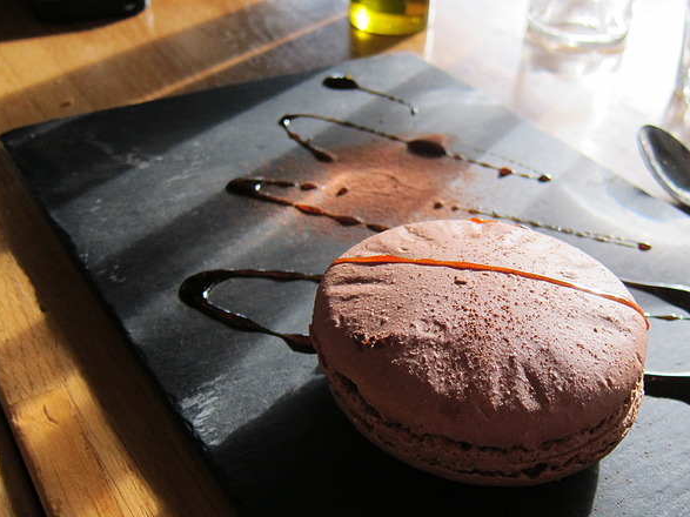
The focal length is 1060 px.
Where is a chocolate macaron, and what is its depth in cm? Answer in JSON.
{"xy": [480, 349], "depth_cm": 20.9}
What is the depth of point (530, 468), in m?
0.211
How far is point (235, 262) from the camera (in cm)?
26.7
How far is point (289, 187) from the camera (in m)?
0.296
